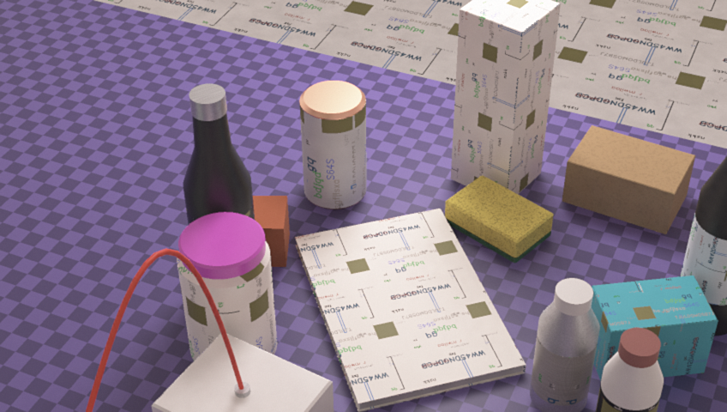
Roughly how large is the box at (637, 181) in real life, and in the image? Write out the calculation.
Actual size ≈ 12.6 cm
Opposite edges: (567, 161), (685, 196)
Size in the image = √((685 − 567)² + (196 − 161)²) = 123 px
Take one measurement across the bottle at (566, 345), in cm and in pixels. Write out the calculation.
Actual size ≈ 4.8 cm
Opposite edges: (535, 341), (595, 350)
Size in the image = √((595 − 535)² + (350 − 341)²) = 61 px
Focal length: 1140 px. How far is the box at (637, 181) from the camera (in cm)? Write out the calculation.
Distance = focal length × actual size ÷ size in the image = 1140 × 12.6 ÷ 123 = 116.8 cm
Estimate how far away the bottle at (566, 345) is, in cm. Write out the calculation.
Distance = focal length × actual size ÷ size in the image = 1140 × 4.8 ÷ 61 = 89.7 cm
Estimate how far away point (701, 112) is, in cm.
255.7
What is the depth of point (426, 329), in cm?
104.0
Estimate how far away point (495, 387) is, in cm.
100.0
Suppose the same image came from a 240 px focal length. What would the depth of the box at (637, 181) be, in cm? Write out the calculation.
Distance = focal length × actual size ÷ size in the image = 240 × 12.6 ÷ 123 = 24.6 cm
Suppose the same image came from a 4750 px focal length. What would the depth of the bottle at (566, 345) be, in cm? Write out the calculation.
Distance = focal length × actual size ÷ size in the image = 4750 × 4.8 ÷ 61 = 373.8 cm
